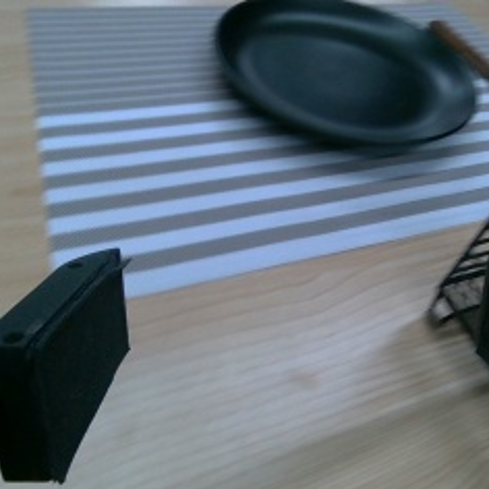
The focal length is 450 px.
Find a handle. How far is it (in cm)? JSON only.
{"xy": [487, 71], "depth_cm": 41.2}
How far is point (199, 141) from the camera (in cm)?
29.9
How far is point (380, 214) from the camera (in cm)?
28.4
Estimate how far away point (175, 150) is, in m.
0.290
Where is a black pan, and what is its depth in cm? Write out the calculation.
Pixel: (349, 73)
Edges: (219, 28), (470, 112)
Apparent size = sqrt((470 - 219)^2 + (112 - 28)^2) = 265 px
True size: about 20.1 cm
Distance from the camera = focal length * true size / apparent size = 450 * 20.1 / 265 = 34.1 cm
